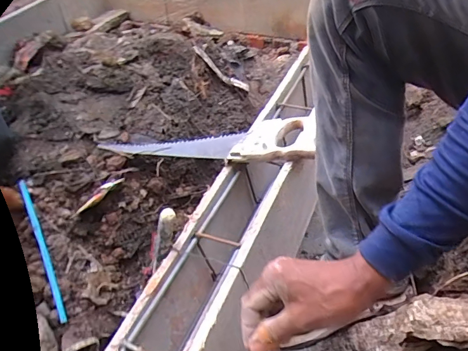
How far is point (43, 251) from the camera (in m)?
0.635
